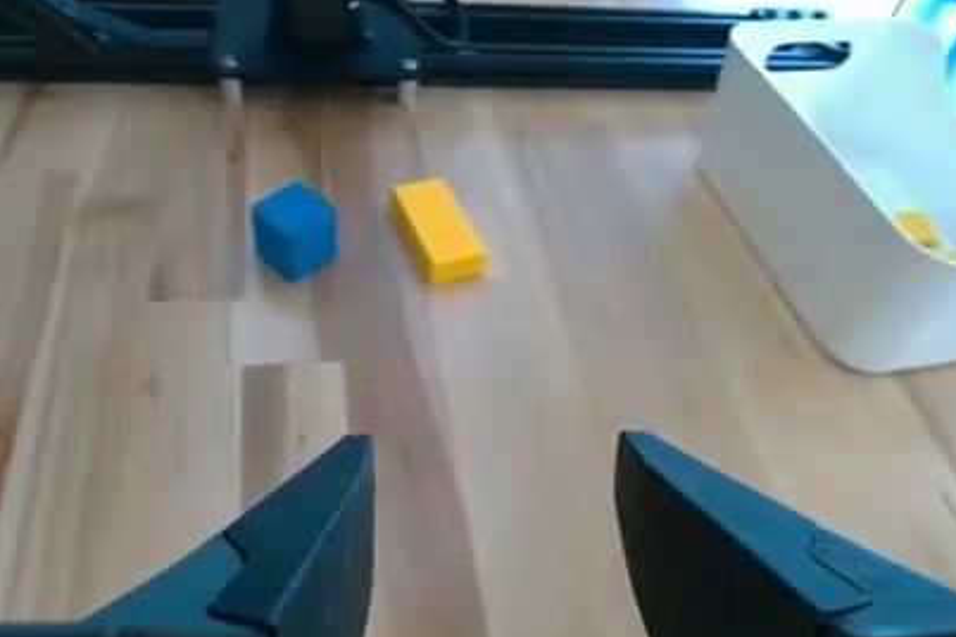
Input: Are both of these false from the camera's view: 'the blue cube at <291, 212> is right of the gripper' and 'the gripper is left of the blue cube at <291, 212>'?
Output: yes
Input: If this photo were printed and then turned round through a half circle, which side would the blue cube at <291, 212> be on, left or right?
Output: right
